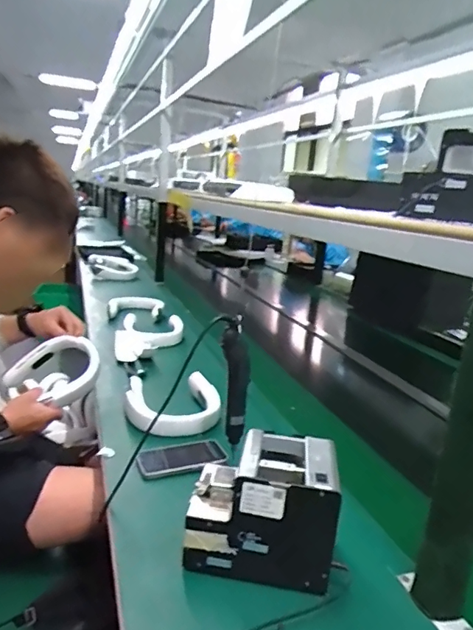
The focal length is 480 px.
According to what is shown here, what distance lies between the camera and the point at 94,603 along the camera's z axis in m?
0.749

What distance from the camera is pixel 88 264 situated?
2.590 m

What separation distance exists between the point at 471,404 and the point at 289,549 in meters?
0.273

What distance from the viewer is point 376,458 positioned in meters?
1.211

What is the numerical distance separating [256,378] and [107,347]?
0.522m

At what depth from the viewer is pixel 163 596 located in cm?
66.9

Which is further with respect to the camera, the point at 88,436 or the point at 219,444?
the point at 88,436

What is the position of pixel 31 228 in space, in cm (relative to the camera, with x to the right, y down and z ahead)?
(-41.6, -17.6, 97.1)

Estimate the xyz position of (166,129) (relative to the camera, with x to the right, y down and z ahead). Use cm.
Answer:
(-36.9, -98.3, 253.9)

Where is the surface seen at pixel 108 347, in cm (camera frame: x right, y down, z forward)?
(-37.1, 9.3, 139.0)

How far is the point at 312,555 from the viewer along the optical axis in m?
0.574

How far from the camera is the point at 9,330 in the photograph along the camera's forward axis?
1.175m

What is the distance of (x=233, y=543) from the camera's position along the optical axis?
58.8 cm

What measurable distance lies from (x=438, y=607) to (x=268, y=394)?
599 mm

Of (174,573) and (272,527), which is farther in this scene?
(174,573)

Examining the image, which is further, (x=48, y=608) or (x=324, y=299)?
(x=324, y=299)

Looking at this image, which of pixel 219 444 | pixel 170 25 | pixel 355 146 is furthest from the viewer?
pixel 355 146

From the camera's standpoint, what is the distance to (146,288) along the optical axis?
94.04 inches

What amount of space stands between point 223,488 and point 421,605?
0.912 ft

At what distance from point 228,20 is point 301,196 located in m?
0.837

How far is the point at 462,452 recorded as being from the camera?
0.548m

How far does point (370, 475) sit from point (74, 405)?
1.104 m

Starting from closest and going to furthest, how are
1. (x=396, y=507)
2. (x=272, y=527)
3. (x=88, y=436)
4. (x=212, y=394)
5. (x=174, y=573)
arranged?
(x=272, y=527), (x=174, y=573), (x=212, y=394), (x=396, y=507), (x=88, y=436)
